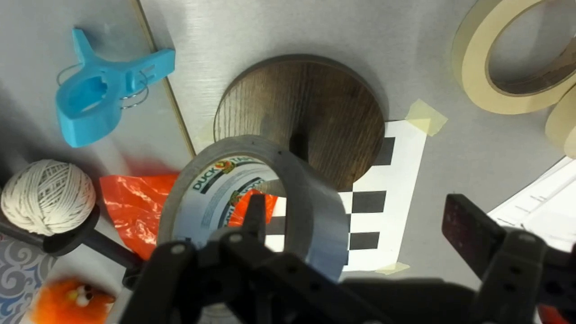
Which of the blue clamp or the cream tape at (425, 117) does not have the other one to its right, from the camera's view?
The cream tape
If a scanner swept across the photo starting from its right edge, which would it reach first, the cream tape or the thick grey duct-tape roll?
The cream tape
If the blue clamp and the thick grey duct-tape roll got mixed up and traded places, where would the thick grey duct-tape roll sit relative to the blue clamp afterward, left or right?
Left
